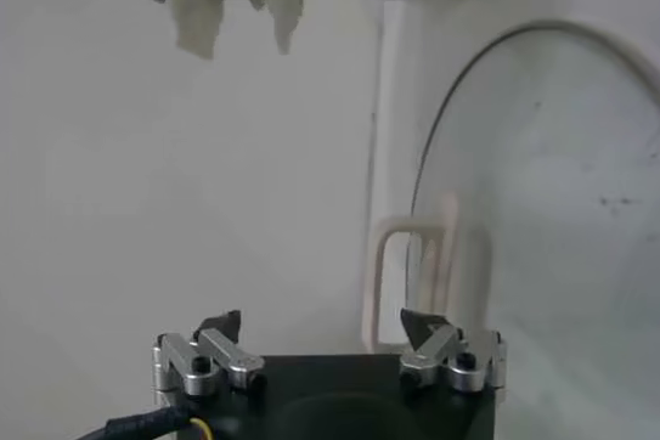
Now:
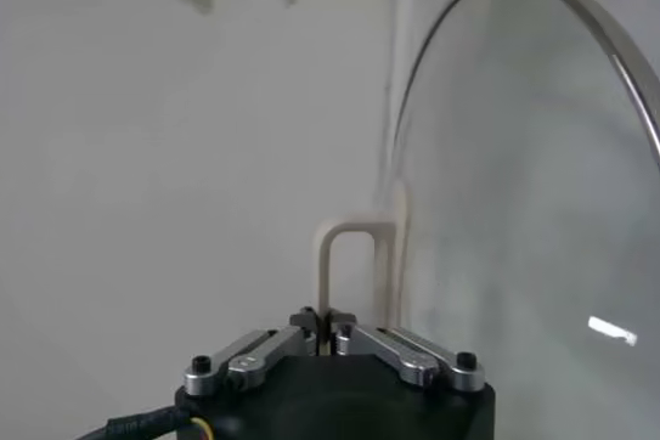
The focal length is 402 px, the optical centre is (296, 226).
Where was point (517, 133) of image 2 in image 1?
[493, 167]
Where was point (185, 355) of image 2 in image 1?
[183, 361]
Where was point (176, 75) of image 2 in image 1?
[182, 93]
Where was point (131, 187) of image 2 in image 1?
[135, 198]
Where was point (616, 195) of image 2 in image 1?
[569, 229]
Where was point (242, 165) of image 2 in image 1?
[242, 179]
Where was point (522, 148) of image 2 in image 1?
[497, 182]
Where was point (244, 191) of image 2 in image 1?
[244, 204]
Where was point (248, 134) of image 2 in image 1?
[249, 150]
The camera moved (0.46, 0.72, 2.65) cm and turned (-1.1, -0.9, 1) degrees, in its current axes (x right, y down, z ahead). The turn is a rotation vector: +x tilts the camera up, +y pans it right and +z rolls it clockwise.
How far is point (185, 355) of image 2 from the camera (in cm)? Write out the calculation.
Same point in image 1: (183, 361)
Lens distortion: small
Without the rotation = (183, 361) rotated by (1.1, 0.9, -1) degrees = (193, 354)
Disparity in x = 193 − 185 = 8 px, too small to triangulate
Depth ≈ 64.0 cm
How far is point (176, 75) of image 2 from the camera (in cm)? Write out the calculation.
Same point in image 1: (182, 93)
Lens distortion: small
Without the rotation = (182, 93) rotated by (1.1, 0.9, -1) degrees = (186, 87)
Disparity in y = 87 − 75 = 12 px
Pixels from centre = 87 − 226 = -139 px
Depth = (focal length × move down − pixels from centre × move ahead) ÷ disparity = (402 × 0.72 − (-139) × 2.65) ÷ 12 = (289.44 − (-368.35)) ÷ 12 = 657.79 ÷ 12 = 54.8 cm
